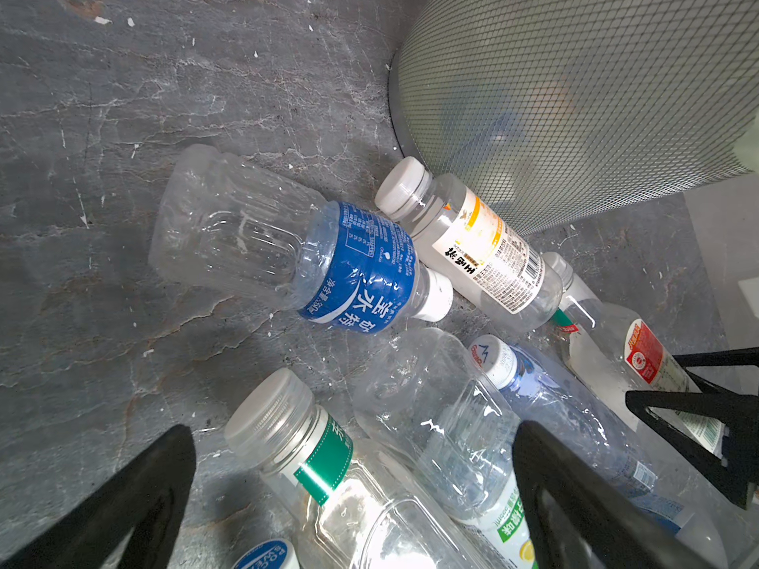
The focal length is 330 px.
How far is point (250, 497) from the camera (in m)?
0.173
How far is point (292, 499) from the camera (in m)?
0.148
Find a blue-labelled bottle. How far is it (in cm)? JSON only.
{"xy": [252, 237], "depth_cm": 14.3}
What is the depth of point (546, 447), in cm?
8.2
